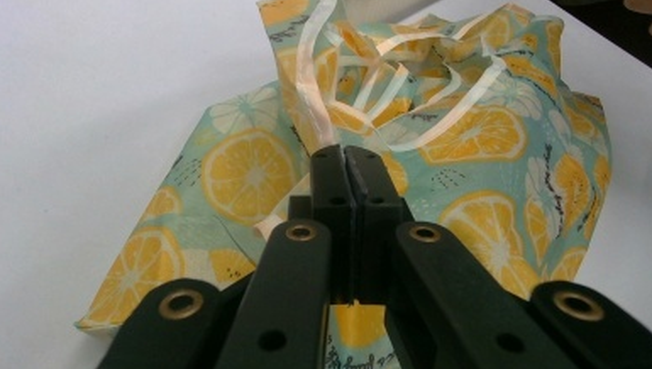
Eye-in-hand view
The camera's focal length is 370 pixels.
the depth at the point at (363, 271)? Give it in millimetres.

Roughly 88 millimeters from the viewpoint.

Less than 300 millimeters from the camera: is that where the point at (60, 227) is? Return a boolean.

True

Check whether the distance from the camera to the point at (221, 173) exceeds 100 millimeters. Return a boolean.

True

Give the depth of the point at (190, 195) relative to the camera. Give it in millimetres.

It's 175 millimeters away.

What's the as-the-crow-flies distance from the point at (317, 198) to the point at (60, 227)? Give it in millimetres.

Around 163 millimeters.

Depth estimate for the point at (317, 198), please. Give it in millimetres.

The camera is 90 millimeters from the point at (317, 198).

